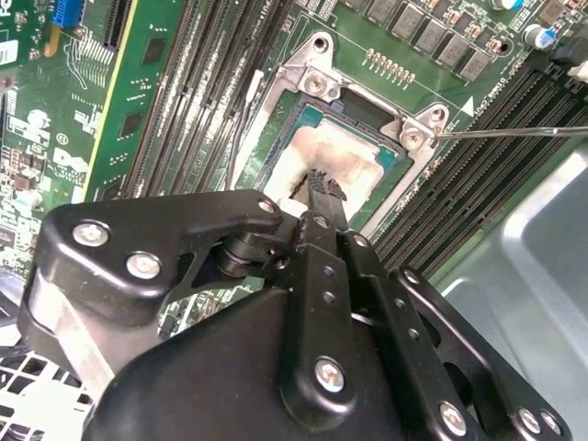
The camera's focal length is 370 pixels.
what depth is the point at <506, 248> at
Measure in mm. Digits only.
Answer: 172
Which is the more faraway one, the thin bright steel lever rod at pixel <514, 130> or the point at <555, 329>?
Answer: point at <555, 329>
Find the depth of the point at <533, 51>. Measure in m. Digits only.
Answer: 0.136
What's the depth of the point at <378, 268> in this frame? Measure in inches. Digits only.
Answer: 4.5
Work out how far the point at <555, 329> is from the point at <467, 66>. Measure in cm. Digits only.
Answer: 10.5
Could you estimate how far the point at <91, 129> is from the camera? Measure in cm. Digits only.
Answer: 15.9
